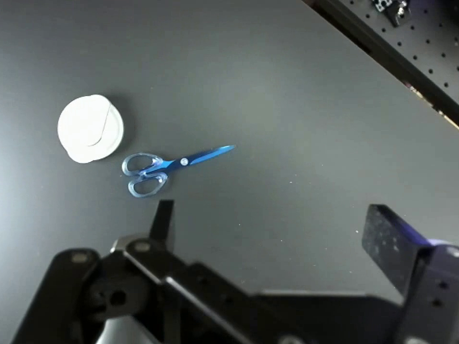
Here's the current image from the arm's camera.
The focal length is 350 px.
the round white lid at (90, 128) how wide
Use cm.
The real width of the round white lid at (90, 128) is roughly 8.9 centimeters.
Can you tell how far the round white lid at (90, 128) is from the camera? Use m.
The distance between the lens and the round white lid at (90, 128) is 0.479 meters.
